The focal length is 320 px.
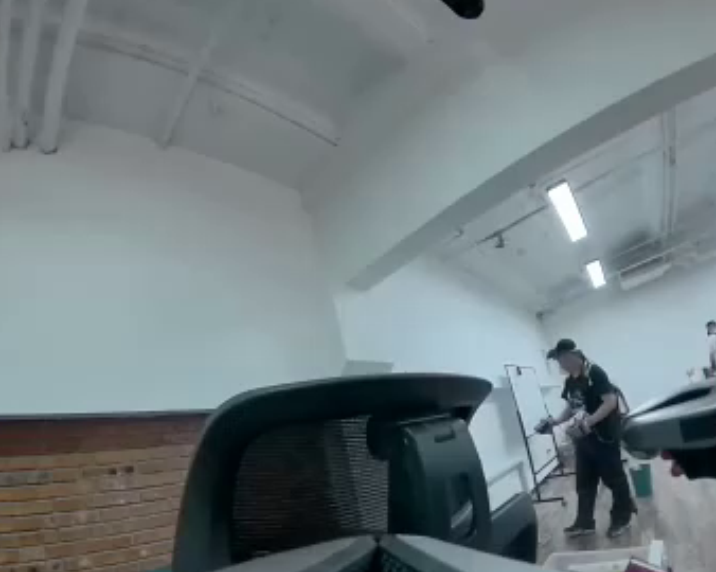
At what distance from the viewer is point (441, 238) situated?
6.089 feet

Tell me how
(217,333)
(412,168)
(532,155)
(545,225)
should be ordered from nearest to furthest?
(532,155) → (217,333) → (412,168) → (545,225)

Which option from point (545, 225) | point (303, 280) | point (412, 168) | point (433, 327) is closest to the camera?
point (412, 168)

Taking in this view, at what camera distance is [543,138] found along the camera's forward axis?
51.72 inches

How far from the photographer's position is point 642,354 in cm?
436.4

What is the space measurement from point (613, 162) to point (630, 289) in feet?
10.697

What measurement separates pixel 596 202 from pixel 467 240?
169.4cm

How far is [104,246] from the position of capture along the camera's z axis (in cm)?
137.8

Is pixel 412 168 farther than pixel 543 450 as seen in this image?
No

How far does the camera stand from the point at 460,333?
11.056ft

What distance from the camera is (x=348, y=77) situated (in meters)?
2.060

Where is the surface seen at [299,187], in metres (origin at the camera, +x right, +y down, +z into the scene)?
(-0.464, -0.803, 2.607)

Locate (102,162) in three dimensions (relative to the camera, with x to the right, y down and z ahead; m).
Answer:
(-1.421, -0.776, 1.565)

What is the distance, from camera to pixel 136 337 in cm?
129.4

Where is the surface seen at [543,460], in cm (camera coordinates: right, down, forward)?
(240.4, 212.5, 329.2)

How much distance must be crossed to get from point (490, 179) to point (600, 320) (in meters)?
5.347

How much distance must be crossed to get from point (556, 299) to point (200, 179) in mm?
6204

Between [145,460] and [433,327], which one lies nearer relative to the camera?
[145,460]

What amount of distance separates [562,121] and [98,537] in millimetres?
2607

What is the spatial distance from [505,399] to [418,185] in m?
3.088

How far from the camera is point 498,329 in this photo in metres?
4.272

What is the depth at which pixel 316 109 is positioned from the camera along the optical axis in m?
2.220

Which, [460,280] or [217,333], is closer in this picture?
[217,333]
